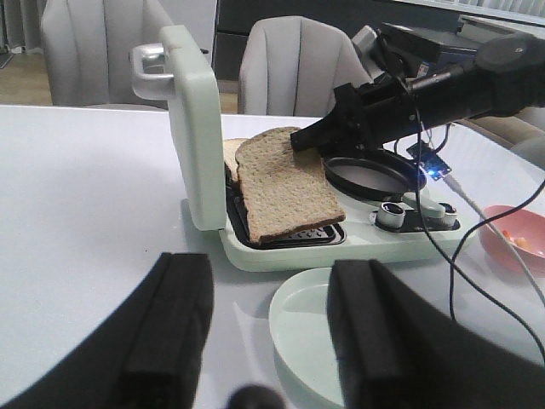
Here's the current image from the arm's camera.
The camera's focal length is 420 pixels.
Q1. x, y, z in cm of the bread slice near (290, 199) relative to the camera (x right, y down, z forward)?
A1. (1.9, 1.6, 45.8)

